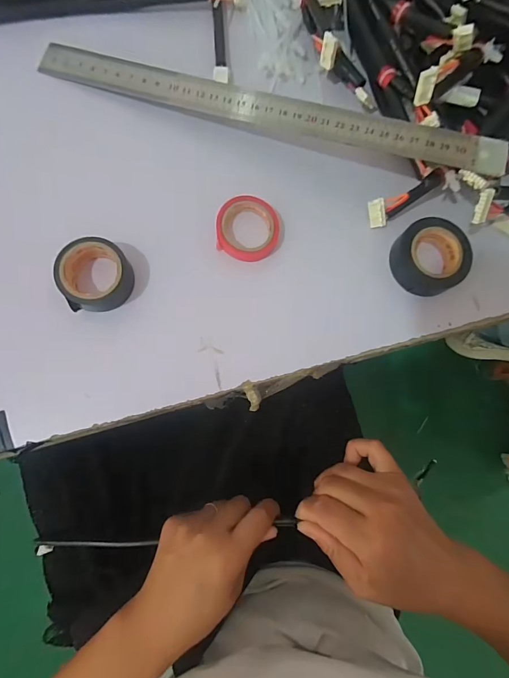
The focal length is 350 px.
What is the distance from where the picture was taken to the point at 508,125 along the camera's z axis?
0.24 m

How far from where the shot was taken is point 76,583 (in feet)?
1.27

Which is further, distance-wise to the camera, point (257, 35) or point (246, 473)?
point (246, 473)

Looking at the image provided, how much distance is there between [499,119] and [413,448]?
37.94 inches

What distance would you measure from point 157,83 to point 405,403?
993mm

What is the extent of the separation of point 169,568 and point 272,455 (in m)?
0.18

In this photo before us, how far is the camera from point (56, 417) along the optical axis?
14.01 inches

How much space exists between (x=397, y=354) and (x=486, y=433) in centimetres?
37.8

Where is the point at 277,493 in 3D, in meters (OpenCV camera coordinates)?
(0.027, 0.181, 0.402)

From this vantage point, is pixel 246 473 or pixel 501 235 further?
pixel 246 473

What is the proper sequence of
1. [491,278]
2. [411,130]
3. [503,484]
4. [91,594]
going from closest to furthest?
[411,130], [491,278], [91,594], [503,484]

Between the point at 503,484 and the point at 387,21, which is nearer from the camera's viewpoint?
the point at 387,21

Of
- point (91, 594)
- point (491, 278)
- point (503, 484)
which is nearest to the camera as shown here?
point (491, 278)

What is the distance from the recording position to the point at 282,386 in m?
0.26

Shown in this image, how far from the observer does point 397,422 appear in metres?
1.02

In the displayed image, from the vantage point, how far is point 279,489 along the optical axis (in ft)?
1.32

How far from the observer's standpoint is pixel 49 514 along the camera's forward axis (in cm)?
41.6

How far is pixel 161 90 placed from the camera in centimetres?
25.8

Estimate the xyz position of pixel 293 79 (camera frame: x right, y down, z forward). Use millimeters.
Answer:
(31, -199, 281)

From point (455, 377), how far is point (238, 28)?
1072mm

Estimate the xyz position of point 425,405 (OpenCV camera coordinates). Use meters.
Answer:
(0.506, 0.200, 1.029)

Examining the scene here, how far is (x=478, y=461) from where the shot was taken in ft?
3.48

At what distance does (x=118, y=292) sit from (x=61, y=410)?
193 mm
